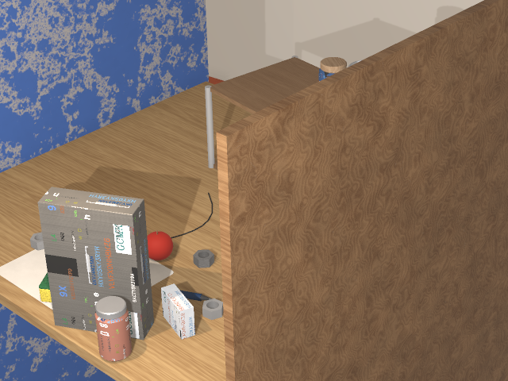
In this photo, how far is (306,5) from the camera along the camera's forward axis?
4808 mm

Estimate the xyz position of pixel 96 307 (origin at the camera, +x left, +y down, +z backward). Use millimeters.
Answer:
(287, 213, -1922)

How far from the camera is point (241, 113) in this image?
285.6cm

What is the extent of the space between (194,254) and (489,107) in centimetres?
68.2

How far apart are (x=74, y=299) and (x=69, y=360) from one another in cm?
105.2

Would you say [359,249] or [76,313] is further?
[76,313]

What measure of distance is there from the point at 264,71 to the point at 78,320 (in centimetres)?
84.0

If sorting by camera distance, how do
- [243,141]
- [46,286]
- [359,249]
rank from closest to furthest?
[243,141]
[359,249]
[46,286]

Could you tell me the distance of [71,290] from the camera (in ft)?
6.578

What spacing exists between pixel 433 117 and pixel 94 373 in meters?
1.625

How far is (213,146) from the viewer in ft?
8.430

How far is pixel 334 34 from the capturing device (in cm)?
478.0

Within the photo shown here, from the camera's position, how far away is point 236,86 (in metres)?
2.491

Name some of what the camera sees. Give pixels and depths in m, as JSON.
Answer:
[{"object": "nut", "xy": [213, 309], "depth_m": 2.065}, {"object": "jar", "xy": [113, 329], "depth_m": 1.920}]

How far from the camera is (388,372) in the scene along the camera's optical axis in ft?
6.752

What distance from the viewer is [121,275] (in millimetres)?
1951

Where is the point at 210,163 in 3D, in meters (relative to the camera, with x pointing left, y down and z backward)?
(0.106, -0.065, -2.591)

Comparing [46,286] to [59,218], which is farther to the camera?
[46,286]
